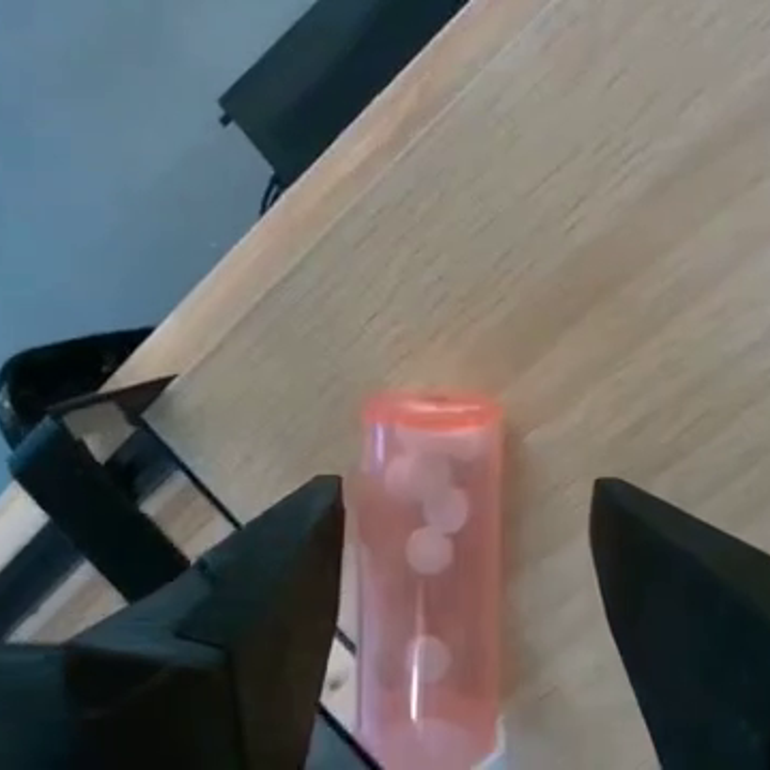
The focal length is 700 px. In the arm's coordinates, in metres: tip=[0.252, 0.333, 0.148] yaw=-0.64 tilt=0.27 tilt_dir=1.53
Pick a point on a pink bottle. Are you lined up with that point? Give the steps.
Pink bottle: at (428, 522)
Where the gripper would land: (481, 509)
Error right in the image ≈ -0.008 m
Error up in the image ≈ -0.002 m
Image right, in the arm's axes = (cos(yaw), sin(yaw)) = (cos(-0.64), sin(-0.64)) = (0.802, -0.597)
Image up, in the arm's axes = (-sin(yaw), cos(yaw)) = (0.597, 0.802)
Move = error right × image right + error up × image up = -0.008 × (0.802, -0.597) + (-0.002) × (0.597, 0.802) = (-0.008, 0.003) m
Goal = tip + move = (0.252, 0.333) + (-0.008, 0.003) = (0.244, 0.336) m
Length of the move = √((-0.008)² + 0.003²) = 0.009 m
Lined up (within 0.02 m)? 0.009 < 0.02, so yes
